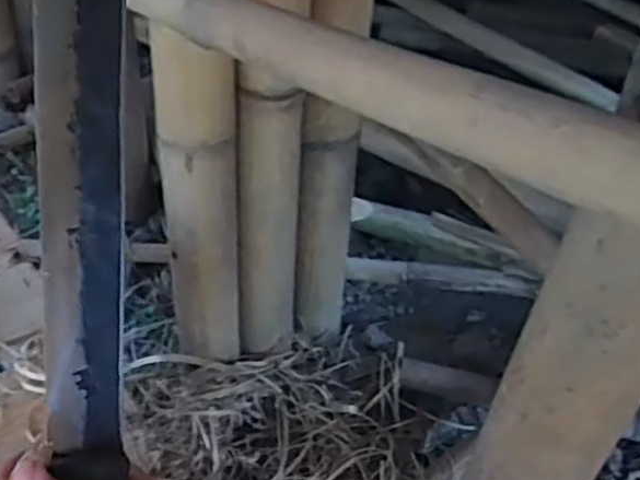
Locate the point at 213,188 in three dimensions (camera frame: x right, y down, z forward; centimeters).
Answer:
(-12.0, -5.4, 84.9)

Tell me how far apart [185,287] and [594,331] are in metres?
0.519

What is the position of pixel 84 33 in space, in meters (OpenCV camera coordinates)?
(-0.109, -0.094, 0.355)

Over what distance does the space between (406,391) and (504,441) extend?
1.354 ft

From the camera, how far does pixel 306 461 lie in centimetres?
89.3

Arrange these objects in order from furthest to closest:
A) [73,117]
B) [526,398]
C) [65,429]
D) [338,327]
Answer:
[338,327] → [526,398] → [73,117] → [65,429]

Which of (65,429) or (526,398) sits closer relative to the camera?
(65,429)

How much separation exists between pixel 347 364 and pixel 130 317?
356mm

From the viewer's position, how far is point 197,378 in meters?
0.971

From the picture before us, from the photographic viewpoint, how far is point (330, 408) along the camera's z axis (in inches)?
37.25

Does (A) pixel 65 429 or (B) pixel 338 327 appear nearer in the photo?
(A) pixel 65 429

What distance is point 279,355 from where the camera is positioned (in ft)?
3.474

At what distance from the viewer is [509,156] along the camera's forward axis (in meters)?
0.403

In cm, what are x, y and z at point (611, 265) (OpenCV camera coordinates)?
(18.5, 2.0, 51.8)

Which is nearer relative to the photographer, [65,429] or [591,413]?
[65,429]

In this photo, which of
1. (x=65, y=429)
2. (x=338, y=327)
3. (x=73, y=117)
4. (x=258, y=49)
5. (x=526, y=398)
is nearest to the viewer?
(x=65, y=429)

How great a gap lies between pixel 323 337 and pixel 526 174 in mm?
745

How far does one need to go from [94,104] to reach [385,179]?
44.67 inches

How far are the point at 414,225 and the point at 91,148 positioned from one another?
0.855m

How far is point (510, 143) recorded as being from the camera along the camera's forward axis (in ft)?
1.327

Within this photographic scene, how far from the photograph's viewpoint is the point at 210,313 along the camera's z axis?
950 millimetres

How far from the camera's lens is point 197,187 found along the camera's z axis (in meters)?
0.830

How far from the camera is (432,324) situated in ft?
3.976
